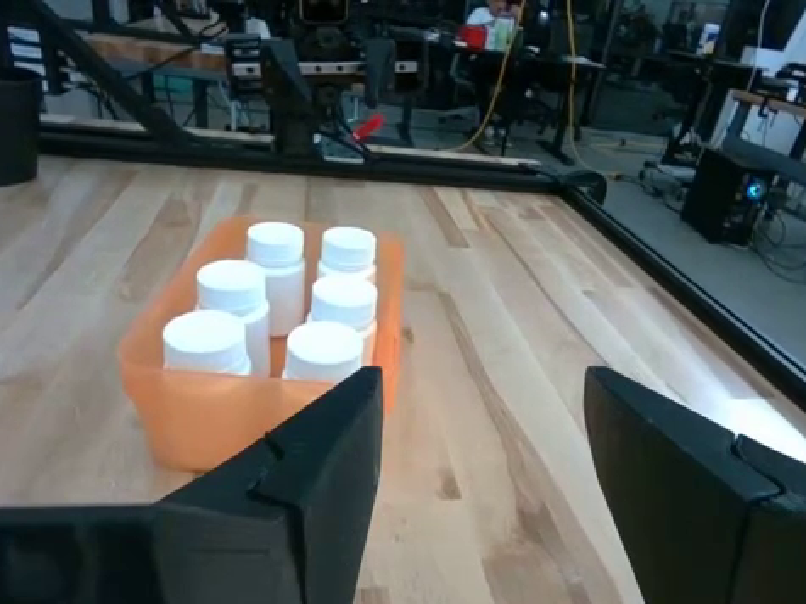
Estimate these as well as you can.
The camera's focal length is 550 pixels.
Input: What's the forward offset of the white bottle at (275, 238) from the fingertips along the tool axis, in m? Reply in plain English.
Output: Around 0.231 m forward.
Input: gripper has to go right for the white bottle at (275, 238)? Answer yes or no.
Output: No.
